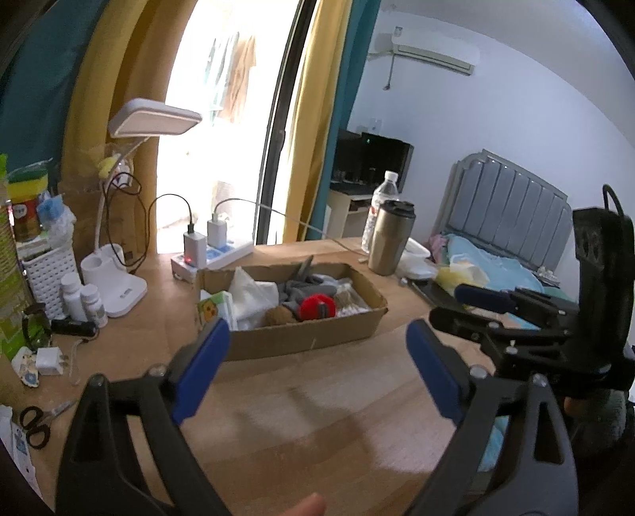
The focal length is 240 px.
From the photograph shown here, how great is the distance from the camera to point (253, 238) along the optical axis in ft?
4.93

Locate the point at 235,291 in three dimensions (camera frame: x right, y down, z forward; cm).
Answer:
(-11.3, 5.0, 32.8)

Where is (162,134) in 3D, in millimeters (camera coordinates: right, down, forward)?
(-190, -152, 230)

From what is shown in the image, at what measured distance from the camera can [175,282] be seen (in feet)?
1.29

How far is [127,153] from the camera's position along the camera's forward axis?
8.66 inches

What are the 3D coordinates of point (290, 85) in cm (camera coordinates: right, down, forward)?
(-13.2, -91.2, 106.2)

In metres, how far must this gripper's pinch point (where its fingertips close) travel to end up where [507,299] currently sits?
0.17

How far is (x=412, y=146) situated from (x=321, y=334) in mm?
1955

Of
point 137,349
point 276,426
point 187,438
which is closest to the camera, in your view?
point 187,438

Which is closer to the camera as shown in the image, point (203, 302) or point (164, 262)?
point (203, 302)

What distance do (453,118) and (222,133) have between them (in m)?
1.96

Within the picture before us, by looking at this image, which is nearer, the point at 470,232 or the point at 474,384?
the point at 474,384

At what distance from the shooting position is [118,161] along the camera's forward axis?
0.22 meters

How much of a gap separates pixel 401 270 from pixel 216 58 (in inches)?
68.06

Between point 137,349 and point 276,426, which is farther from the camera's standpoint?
point 137,349

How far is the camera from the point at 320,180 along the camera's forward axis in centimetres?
122.3

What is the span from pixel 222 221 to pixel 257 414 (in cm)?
37.5

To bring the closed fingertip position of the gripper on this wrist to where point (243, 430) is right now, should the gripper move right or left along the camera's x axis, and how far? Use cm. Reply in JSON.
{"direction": "left", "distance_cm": 7.5}

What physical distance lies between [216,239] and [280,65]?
45.54 inches

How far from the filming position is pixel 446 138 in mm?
1794

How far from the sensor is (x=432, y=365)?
85 mm

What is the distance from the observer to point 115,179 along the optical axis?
12.16 inches

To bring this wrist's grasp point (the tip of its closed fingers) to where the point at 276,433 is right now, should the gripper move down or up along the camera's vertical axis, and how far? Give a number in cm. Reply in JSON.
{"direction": "down", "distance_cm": 15.2}

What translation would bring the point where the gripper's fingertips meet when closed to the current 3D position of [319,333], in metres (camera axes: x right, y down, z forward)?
(0.005, 0.063, 0.171)

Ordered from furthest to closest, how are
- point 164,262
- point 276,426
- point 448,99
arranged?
point 448,99 → point 164,262 → point 276,426

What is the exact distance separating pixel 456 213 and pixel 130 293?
235.6cm

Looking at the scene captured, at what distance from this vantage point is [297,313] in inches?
13.03
